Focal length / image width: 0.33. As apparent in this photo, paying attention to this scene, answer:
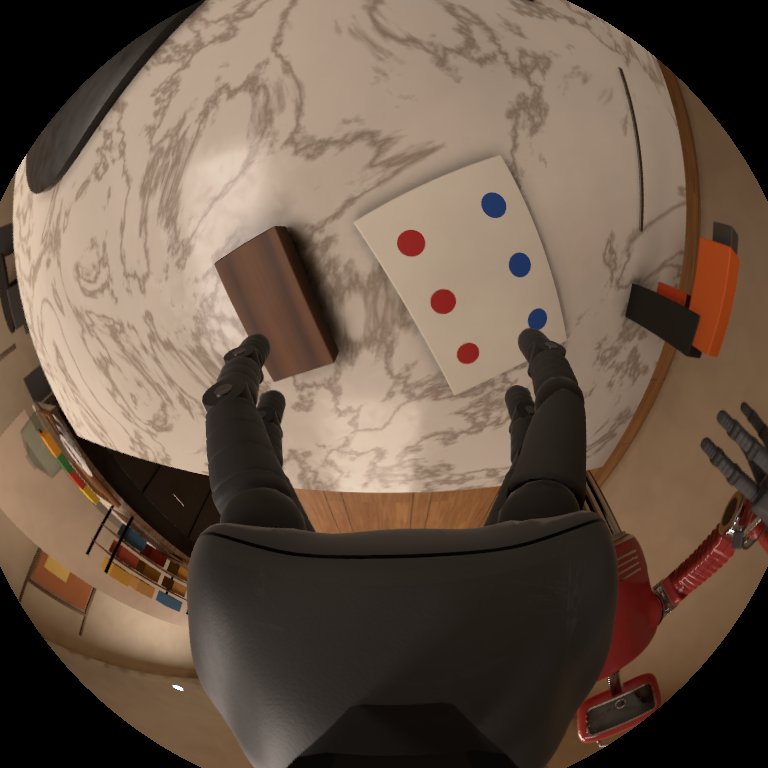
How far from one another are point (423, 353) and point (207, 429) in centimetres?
24.5

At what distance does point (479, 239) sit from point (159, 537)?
2.335 meters

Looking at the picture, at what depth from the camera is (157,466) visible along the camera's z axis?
1298mm

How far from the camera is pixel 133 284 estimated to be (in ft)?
0.735

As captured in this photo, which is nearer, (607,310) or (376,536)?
(376,536)

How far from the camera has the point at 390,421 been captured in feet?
1.103

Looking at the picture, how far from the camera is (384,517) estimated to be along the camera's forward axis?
2.177 meters

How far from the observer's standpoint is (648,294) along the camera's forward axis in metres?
0.183

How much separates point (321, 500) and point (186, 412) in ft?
6.483

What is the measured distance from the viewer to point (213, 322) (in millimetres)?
263

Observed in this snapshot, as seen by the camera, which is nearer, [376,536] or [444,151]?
[376,536]

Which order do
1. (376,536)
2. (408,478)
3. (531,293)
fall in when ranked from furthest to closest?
1. (408,478)
2. (531,293)
3. (376,536)

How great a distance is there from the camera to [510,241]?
20.0 centimetres

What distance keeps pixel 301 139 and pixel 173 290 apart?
238mm

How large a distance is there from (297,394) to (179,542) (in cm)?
226.8

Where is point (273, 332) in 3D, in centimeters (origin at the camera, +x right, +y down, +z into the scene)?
(-11.3, -5.3, 24.2)

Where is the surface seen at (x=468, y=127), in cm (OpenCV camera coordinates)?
(8.1, -24.5, 14.7)

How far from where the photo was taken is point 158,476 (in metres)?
1.288

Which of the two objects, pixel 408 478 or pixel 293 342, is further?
pixel 408 478

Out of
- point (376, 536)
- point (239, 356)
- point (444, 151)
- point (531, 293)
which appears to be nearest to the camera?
point (376, 536)

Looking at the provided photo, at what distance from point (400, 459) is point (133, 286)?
491mm

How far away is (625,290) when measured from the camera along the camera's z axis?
0.216 meters

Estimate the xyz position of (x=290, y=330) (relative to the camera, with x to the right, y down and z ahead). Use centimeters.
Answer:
(-9.3, -5.3, 24.1)
